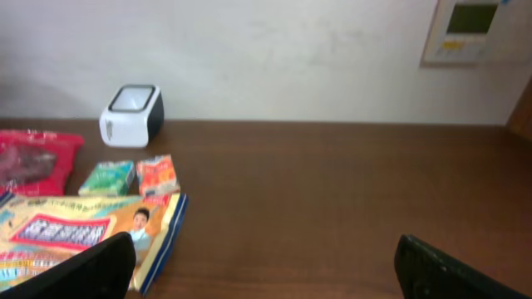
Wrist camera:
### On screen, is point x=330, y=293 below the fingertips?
Yes.

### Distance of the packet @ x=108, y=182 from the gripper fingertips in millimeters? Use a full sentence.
The packet @ x=108, y=182 is located 346 millimetres from the end effector's fingertips.

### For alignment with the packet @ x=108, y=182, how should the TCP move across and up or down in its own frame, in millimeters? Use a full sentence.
The sideways and vertical offset from the gripper's axis to the packet @ x=108, y=182 is 214 millimetres left and 123 millimetres down.

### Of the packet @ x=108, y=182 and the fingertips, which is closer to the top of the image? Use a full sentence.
The packet @ x=108, y=182 is closer to the top edge than the fingertips.

